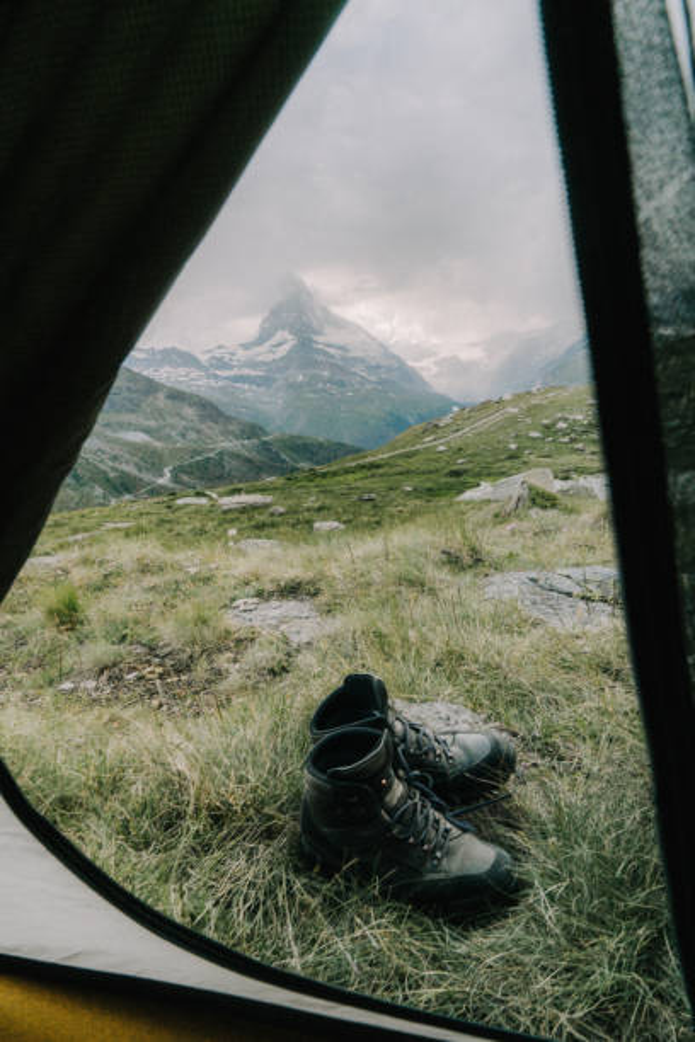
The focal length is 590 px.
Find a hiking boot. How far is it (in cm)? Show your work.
Position in the image: (394, 826)
Edges: (307, 763), (498, 901)
Span in the image = sqrt((498 - 307)**2 + (901 - 763)**2) = 236 px
Actual span ~ 30.6 cm
Distance = focal length * actual span / span in the image = 590 * 30.6 / 236 = 76.5 cm
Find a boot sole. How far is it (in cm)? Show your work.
Position in the image: (394, 889)
Edges: (300, 845), (498, 908)
Span in the image = sqrt((498 - 300)**2 + (908 - 845)**2) = 208 px
Actual span ~ 27.3 cm
Distance = focal length * actual span / span in the image = 590 * 27.3 / 208 = 77.4 cm
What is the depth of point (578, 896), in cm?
71.4
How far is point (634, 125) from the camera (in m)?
0.46
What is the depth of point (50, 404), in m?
0.58
